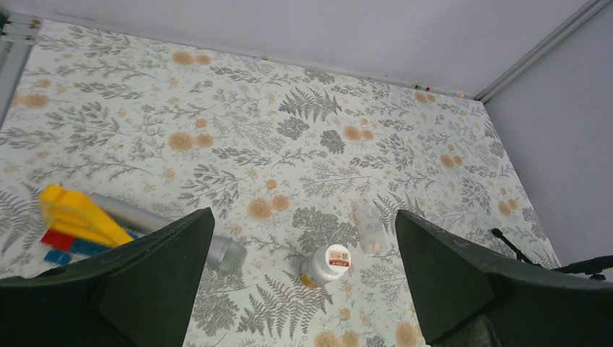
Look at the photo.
Were the photo reflected across its horizontal midline, where would the floral cloth at (179, 128) end up, left or right?
Answer: Left.
Is the floral cloth at (179, 128) less or more of a hazard to an arm working on the left side of the view than to one on the right?
Answer: More.
